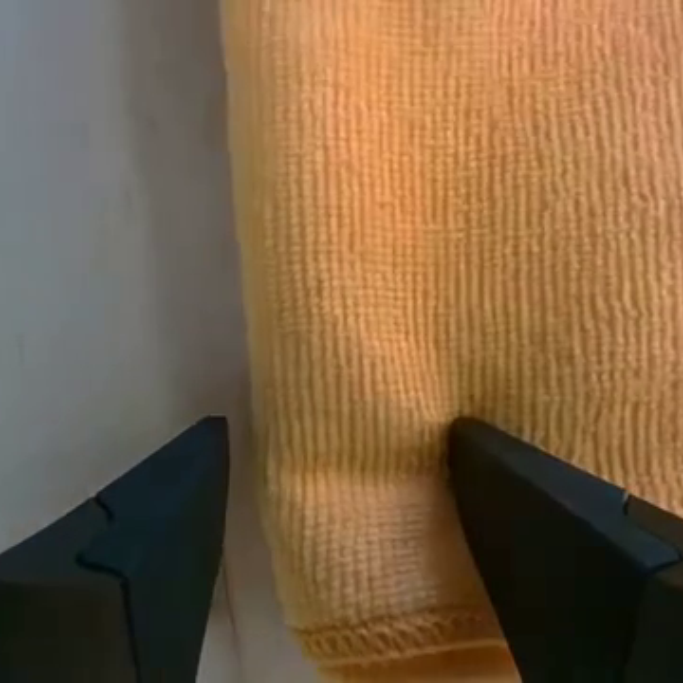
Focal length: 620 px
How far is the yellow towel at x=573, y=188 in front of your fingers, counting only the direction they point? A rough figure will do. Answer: 0.01 meters.
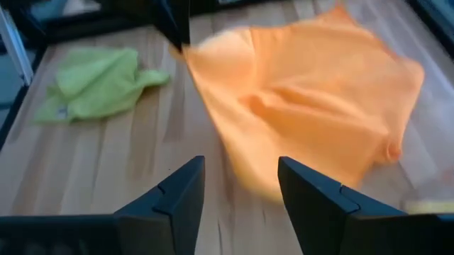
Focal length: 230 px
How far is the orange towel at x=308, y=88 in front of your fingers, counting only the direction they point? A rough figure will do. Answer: 0.23 meters.
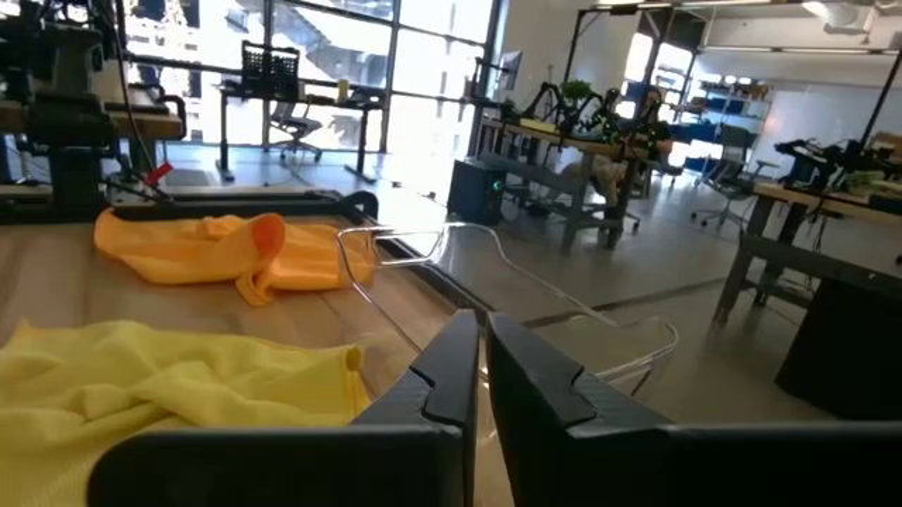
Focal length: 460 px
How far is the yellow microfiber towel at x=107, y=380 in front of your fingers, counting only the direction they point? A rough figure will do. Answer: 0.18 meters.
